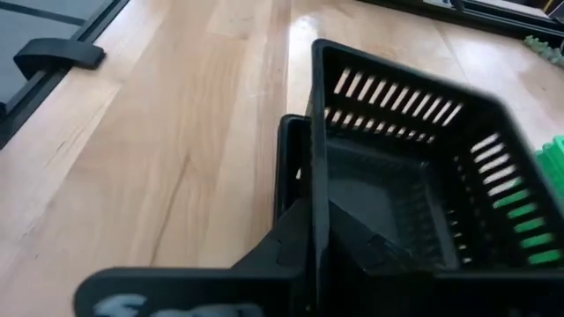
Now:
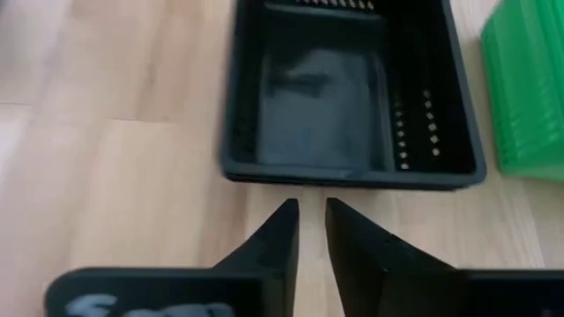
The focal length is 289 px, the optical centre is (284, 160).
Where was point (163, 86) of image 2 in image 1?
hidden
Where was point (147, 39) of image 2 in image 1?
[155, 209]
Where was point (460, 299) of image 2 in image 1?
on the gripper
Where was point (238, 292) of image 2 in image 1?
on the gripper
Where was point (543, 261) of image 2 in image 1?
out of view
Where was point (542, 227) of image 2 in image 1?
out of view
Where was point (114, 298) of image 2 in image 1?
on the gripper
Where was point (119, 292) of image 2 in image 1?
on the gripper
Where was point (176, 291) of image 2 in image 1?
on the gripper
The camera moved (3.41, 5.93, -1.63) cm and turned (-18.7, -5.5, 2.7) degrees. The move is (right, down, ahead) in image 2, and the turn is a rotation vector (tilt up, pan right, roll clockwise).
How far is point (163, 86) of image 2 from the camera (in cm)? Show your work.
Same point in image 1: hidden, so can't triangulate
Depth: about 19.0 cm
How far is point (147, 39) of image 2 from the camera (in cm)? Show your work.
Same point in image 1: (155, 209)
Lens distortion: small
Corrected for the turn = (155, 209) rotated by (18.7, 5.5, -2.7) degrees = (188, 119)
Shift in y = 119 - 39 = 80 px
Pixels from centre = 119 - 160 = -41 px
Depth = (focal length * move down - pixels from centre * move ahead) / shift = (289 * 5.93 - (-41) * (-1.63)) / 80 = (1713.77 - 66.83) / 80 = 1646.94 / 80 = 20.6 cm
